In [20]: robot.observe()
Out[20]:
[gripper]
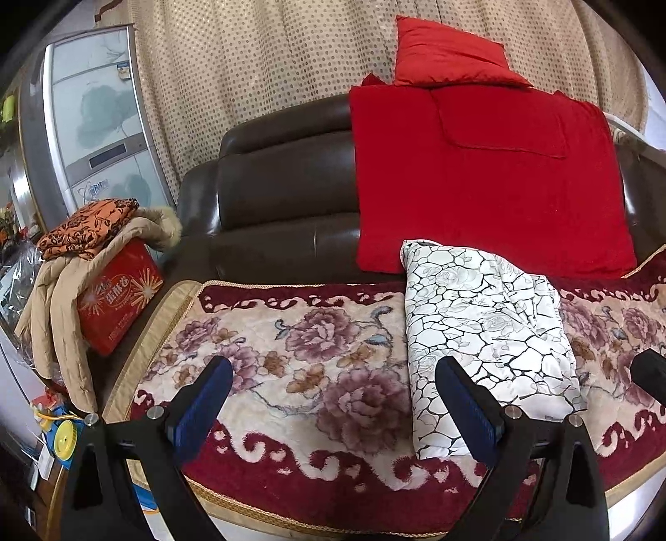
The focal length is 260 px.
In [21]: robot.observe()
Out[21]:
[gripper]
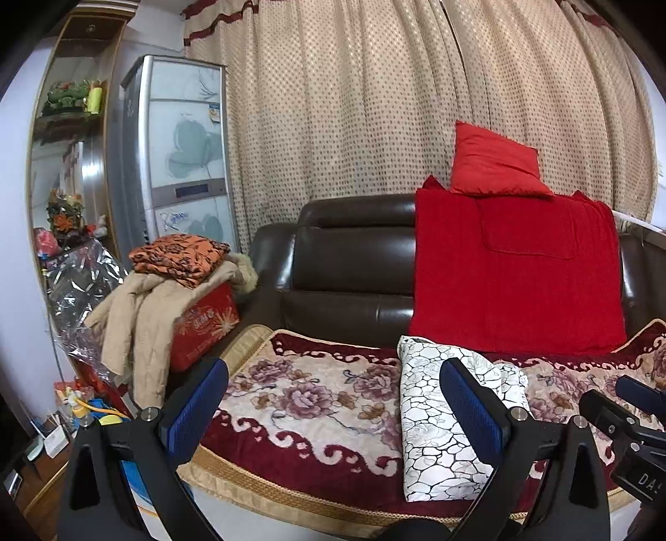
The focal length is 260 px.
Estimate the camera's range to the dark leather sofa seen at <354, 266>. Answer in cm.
88.3

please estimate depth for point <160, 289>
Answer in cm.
55.5

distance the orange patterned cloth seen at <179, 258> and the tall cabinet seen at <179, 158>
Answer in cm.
61.3

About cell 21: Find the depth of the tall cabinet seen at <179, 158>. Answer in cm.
86.8

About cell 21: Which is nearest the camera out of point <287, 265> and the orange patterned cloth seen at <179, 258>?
orange patterned cloth seen at <179, 258>

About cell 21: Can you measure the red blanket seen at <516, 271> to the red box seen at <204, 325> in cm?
97.6

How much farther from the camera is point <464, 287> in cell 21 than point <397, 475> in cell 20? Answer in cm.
48.7

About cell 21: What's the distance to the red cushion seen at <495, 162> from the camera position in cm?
74.3

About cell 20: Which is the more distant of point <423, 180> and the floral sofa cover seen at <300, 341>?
point <423, 180>

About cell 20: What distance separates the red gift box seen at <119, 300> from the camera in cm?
47.2

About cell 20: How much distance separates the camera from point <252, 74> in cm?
65.9

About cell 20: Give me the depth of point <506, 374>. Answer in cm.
22.0

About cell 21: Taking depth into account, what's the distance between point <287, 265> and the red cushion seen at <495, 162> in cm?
94.3

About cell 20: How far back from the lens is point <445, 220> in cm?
53.2

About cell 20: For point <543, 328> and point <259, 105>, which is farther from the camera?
point <259, 105>

